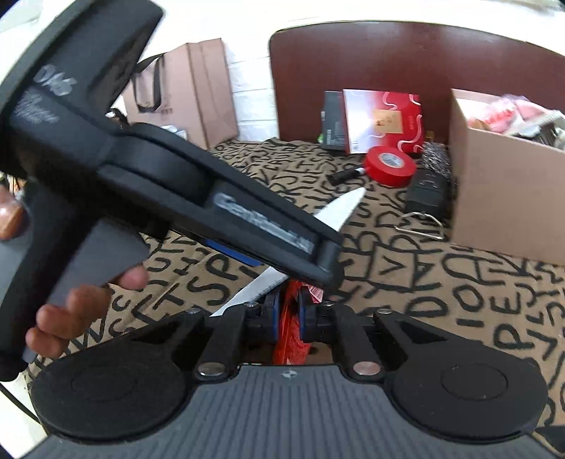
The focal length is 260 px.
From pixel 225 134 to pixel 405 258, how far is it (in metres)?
0.519

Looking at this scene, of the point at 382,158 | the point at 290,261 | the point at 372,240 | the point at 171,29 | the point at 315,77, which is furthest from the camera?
the point at 171,29

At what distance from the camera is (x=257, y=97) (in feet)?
1.809

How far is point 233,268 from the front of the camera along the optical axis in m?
0.233

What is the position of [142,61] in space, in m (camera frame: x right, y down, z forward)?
(-0.357, -0.408, 0.468)

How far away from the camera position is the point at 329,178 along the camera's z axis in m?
0.346

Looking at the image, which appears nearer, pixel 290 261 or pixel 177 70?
pixel 290 261

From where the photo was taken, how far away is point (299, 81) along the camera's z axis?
47.3 centimetres

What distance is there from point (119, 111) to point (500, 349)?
993mm

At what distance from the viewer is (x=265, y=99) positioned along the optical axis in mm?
547

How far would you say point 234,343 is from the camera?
68mm

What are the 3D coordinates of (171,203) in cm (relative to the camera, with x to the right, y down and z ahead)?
(-3.2, -0.7, 6.5)

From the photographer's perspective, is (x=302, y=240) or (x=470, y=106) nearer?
(x=302, y=240)

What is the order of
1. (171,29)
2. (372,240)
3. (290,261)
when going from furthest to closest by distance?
(171,29), (372,240), (290,261)

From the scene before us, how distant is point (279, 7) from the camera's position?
1.320 feet

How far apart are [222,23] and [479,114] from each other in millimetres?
572

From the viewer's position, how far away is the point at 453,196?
24.2 cm

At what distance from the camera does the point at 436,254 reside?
0.214 meters

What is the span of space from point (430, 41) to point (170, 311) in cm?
52.0

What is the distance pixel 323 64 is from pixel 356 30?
0.097 meters

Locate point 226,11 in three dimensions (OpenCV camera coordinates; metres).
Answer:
(-0.149, -0.510, 0.446)

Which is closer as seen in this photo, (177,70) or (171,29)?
(177,70)

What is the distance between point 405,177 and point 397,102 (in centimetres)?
14.4
